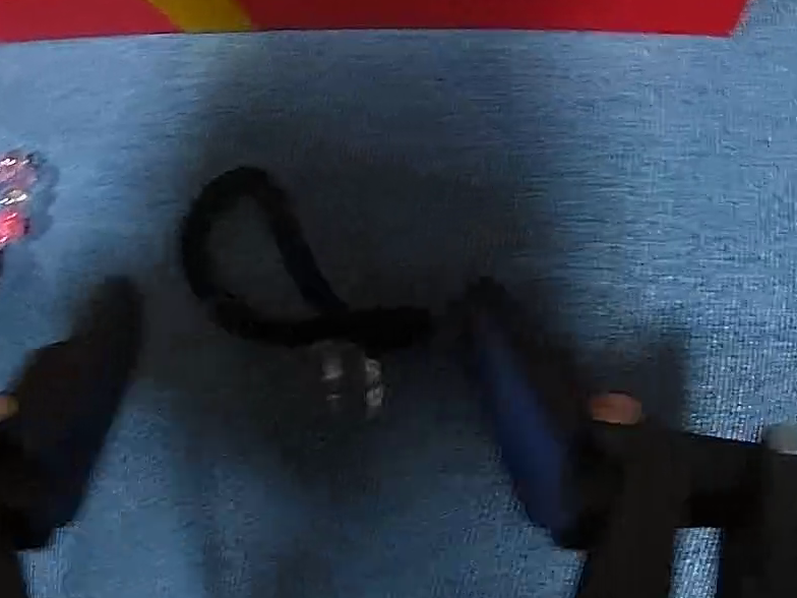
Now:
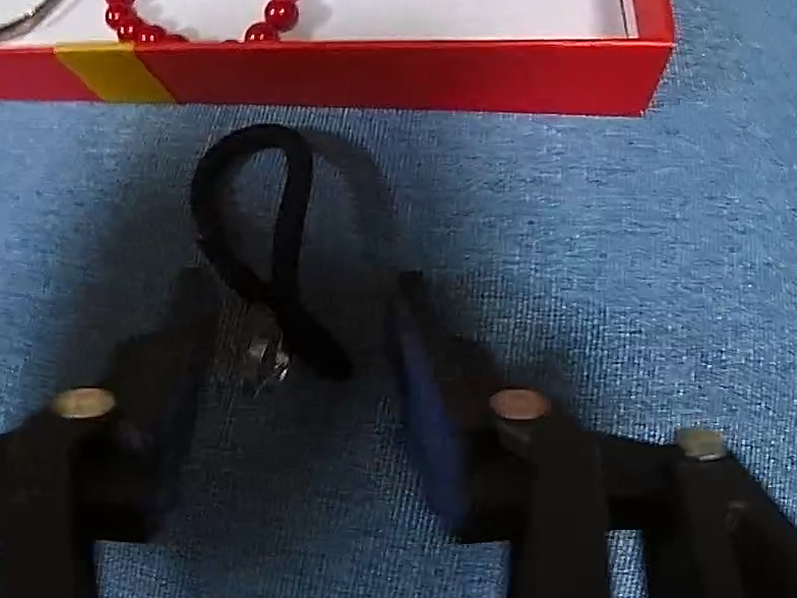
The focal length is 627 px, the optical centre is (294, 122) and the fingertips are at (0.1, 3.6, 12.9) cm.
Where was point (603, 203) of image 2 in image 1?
[693, 124]
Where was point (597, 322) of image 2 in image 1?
[690, 248]
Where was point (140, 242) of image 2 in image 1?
[226, 173]
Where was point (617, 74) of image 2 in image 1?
out of view
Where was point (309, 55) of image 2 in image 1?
out of view
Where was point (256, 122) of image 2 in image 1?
[341, 47]
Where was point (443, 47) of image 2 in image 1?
out of view
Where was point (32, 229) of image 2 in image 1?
[114, 165]
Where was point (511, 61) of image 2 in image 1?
out of view
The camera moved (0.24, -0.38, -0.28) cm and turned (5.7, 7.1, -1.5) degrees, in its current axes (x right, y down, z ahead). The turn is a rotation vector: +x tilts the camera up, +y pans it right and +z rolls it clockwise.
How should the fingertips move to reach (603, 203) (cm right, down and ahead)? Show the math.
In image 1: (693, 124)
Lens distortion: too large to triangulate
Depth ≈ 13.3 cm
Right of the camera ≈ 7.2 cm
Down from the camera ≈ 1.9 cm
From the fingertips = (right, down, depth) - fingertips = (7.2, 1.9, 13.3) - (0.1, 3.6, 12.9) = (7.1, -1.7, 0.4) cm
Is that point where the fingertips would close? no
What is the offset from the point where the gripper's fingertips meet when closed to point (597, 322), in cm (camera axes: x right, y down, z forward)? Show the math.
In image 1: (690, 248)
Lens distortion: too large to triangulate
Depth ≈ 12.0 cm
Right of the camera ≈ 6.6 cm
Down from the camera ≈ 4.4 cm
From the fingertips = (right, down, depth) - fingertips = (6.6, 4.4, 12.0) - (0.1, 3.6, 12.9) = (6.5, 0.8, -0.9) cm
Is that point where the fingertips would close? no
